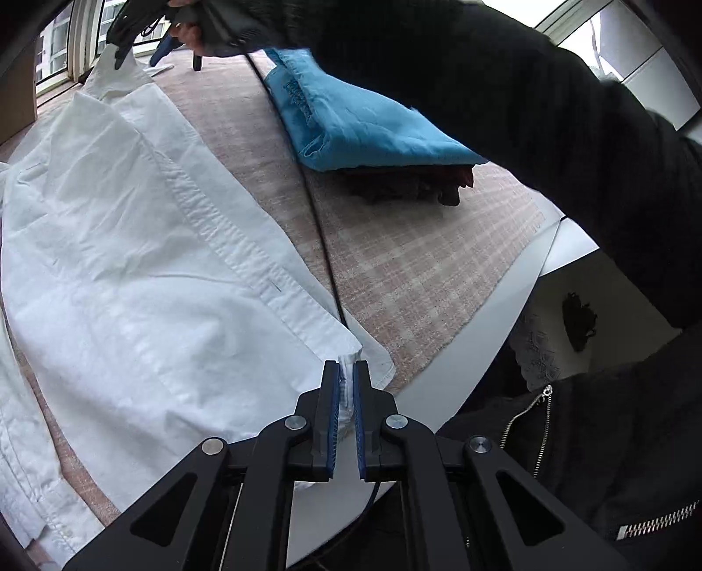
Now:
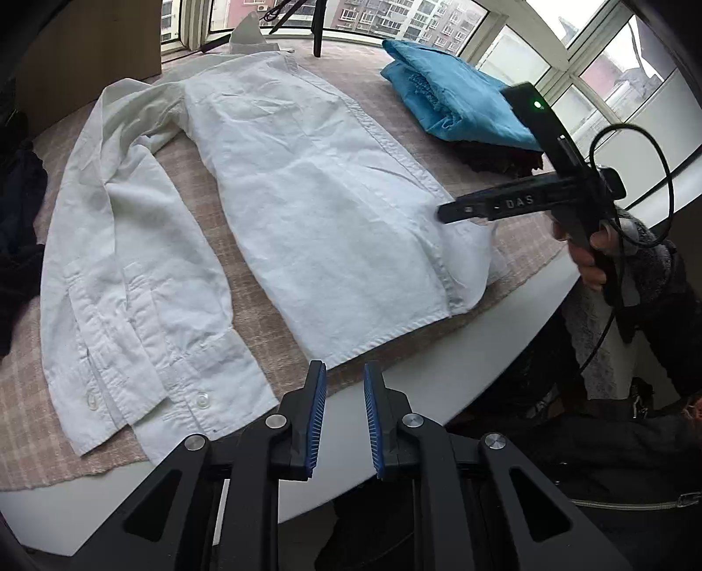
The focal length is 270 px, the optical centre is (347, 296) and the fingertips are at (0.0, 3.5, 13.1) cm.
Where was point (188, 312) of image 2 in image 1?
[33, 455]
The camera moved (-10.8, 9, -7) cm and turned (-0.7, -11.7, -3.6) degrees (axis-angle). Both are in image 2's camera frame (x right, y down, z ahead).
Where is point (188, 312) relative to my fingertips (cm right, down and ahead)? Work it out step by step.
Same point in image 1: (33, 455)
Lens distortion: too large to triangulate
Depth ≈ 17.2 cm
Right of the camera ≈ -11.7 cm
Down from the camera ≈ 1.2 cm
From the fingertips = (right, down, depth) - fingertips = (-11.7, 1.2, 17.2) - (0.0, 3.5, 13.1) = (-11.7, -2.3, 4.1) cm
Between the fingers? no
